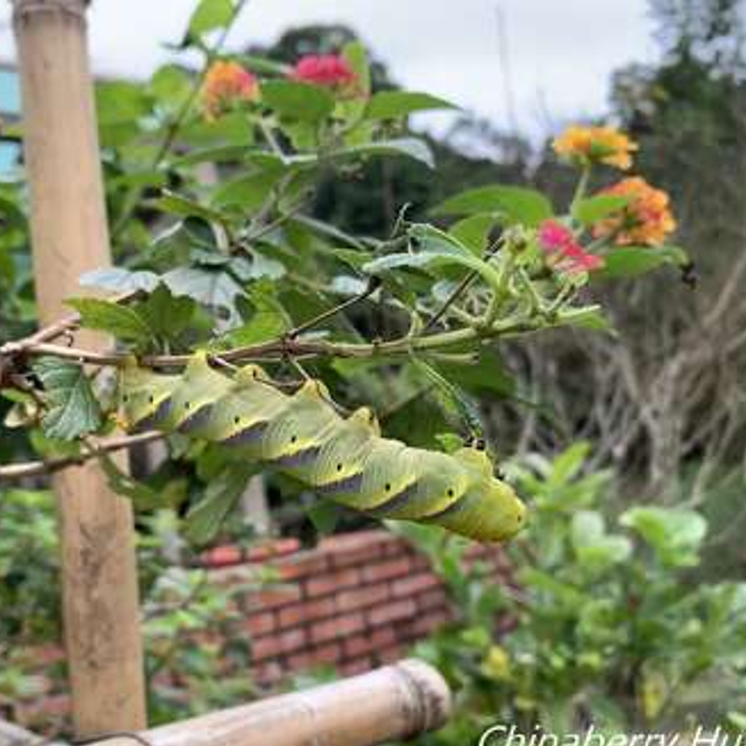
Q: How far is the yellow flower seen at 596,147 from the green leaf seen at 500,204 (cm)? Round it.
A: 8cm
